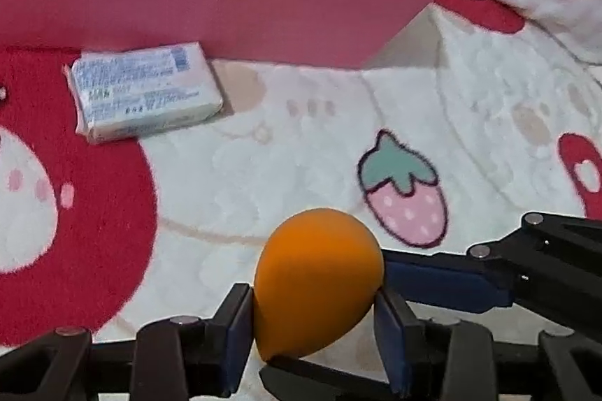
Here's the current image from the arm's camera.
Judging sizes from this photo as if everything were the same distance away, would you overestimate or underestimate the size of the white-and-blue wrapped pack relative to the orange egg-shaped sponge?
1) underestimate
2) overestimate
1) underestimate
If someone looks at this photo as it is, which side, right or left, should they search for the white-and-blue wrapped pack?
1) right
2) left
2) left
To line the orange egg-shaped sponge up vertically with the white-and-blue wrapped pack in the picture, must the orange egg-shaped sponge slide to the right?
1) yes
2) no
2) no
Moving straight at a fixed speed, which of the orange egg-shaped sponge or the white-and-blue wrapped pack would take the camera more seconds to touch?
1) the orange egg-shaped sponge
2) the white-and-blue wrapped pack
2) the white-and-blue wrapped pack
